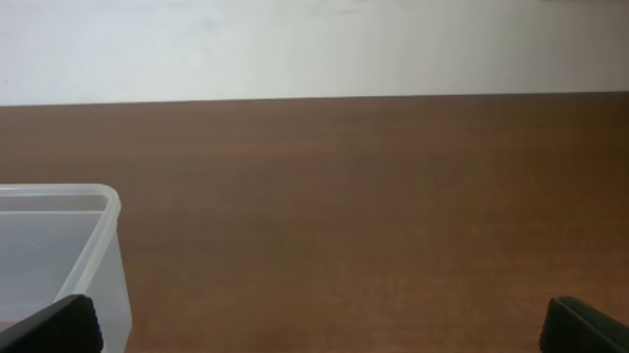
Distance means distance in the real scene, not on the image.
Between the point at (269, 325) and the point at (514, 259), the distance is 19.5 cm.
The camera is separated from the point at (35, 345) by 7.7 cm.
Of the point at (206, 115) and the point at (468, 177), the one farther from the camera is the point at (206, 115).
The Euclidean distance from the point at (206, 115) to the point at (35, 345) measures 52.6 cm.
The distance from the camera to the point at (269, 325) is 31.2 cm.
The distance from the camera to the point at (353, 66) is 61.1 cm.
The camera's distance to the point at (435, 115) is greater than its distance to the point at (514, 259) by 22.2 cm.
